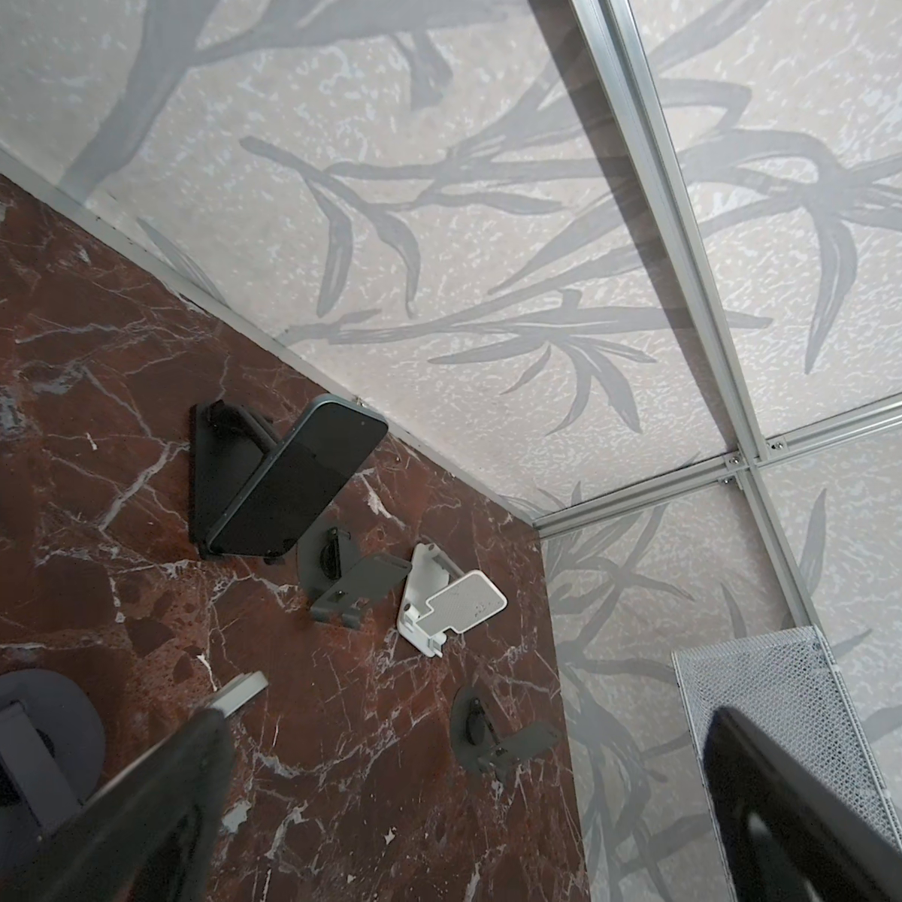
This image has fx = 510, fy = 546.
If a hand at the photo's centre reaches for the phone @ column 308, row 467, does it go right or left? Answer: Left
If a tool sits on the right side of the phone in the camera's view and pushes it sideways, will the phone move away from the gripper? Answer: Yes
